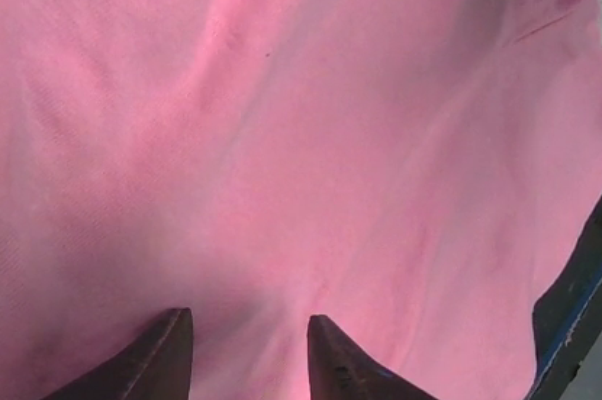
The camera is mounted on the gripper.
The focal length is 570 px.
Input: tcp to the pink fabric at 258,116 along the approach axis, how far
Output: 1.3 inches
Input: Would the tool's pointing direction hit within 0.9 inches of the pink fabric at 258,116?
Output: no
